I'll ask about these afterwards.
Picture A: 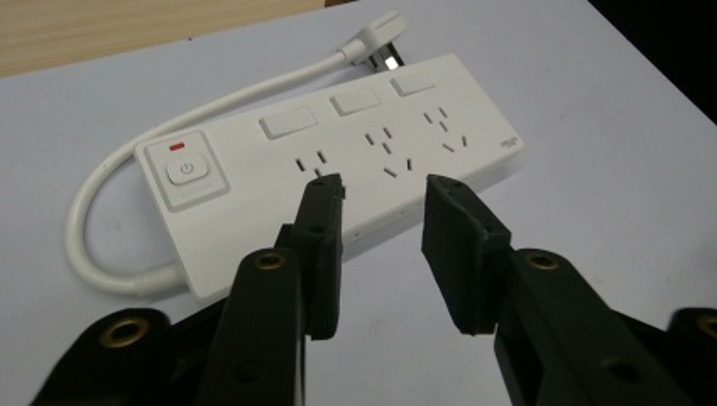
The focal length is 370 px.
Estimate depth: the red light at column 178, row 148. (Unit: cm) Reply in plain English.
Roughly 17.7 centimetres.
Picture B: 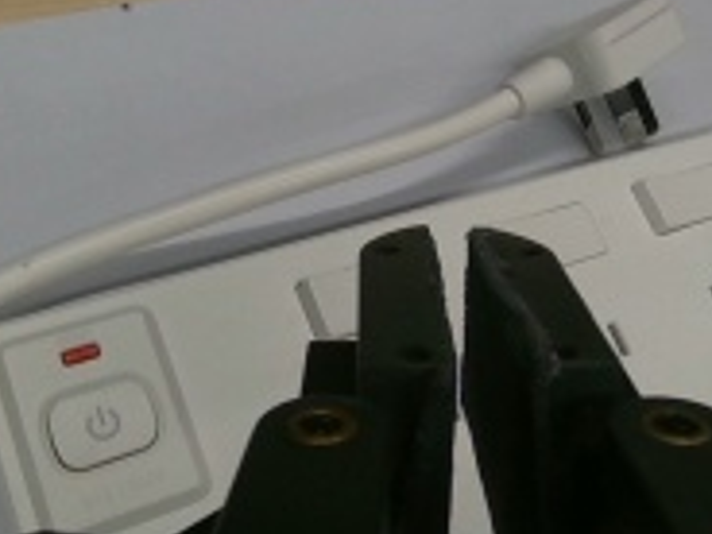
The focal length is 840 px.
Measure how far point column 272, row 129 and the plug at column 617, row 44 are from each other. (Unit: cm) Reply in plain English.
8.8 centimetres
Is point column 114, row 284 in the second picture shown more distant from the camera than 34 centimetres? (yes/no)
No.
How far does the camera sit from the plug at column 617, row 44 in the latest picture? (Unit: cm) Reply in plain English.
Roughly 20.7 centimetres from the viewpoint.
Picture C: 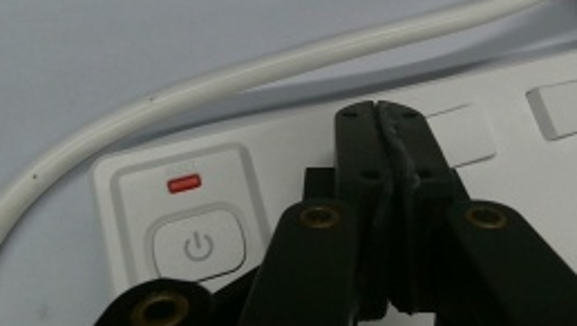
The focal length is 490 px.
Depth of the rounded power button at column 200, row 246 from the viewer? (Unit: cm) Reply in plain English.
That's 10.1 centimetres.
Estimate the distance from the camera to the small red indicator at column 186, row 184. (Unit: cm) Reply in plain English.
About 10.5 centimetres from the camera.
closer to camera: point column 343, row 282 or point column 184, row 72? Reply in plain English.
Point column 343, row 282 is the nearer one.
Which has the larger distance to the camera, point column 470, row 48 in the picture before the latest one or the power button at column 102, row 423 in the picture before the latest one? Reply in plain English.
The more distant is point column 470, row 48 in the picture before the latest one.
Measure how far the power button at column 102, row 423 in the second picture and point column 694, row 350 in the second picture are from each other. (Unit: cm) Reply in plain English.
Estimated: 12.8 centimetres.
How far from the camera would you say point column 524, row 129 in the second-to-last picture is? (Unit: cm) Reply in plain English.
Around 23.3 centimetres.
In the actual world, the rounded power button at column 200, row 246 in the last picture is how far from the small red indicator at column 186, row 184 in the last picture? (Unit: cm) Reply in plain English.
1.3 centimetres
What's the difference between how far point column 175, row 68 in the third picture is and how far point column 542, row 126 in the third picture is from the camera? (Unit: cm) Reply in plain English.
The gap is 2.5 centimetres.
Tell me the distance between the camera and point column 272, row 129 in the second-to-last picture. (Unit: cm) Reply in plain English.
Approximately 21.4 centimetres.
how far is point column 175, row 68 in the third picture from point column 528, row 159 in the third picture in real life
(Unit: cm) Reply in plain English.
They're about 9.8 centimetres apart.
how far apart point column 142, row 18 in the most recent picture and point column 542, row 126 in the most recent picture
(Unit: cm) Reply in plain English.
My estimate is 11.5 centimetres.
